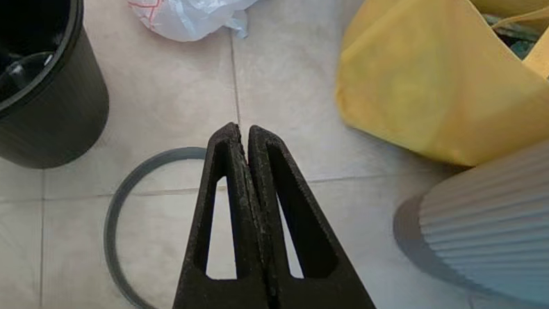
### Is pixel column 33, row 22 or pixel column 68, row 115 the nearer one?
pixel column 68, row 115

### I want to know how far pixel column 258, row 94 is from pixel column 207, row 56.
103 mm

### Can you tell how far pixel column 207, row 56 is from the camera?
708 mm

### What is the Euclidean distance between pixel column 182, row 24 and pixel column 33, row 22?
214 mm

